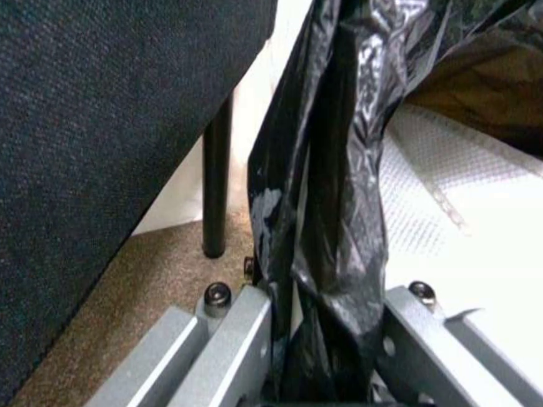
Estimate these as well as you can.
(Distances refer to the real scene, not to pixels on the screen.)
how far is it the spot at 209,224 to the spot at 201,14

8.4in

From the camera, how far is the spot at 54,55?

2.5in

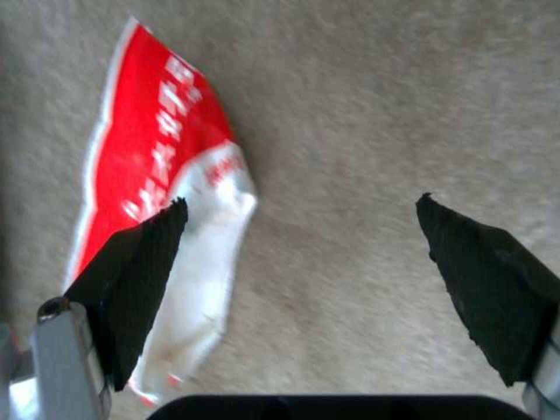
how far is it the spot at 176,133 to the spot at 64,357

4.3in

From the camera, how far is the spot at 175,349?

7.2in

